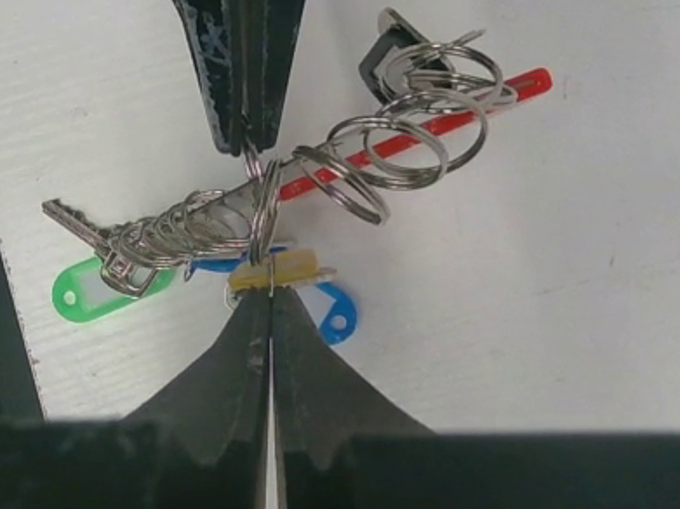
- depth from camera for point (84, 51)
Measure in centimetres. Round it. Number only.
= 25
- depth from camera for point (326, 200)
Measure in centimetres. Round it. Number only.
= 26
- depth from camera for point (428, 195)
Measure in centimetres. Round it. Number only.
= 26
- depth from camera for point (340, 14)
Measure in centimetres. Round it. Number only.
= 26
- depth from camera for point (644, 501)
Measure in centimetres. Round it. Number only.
= 3
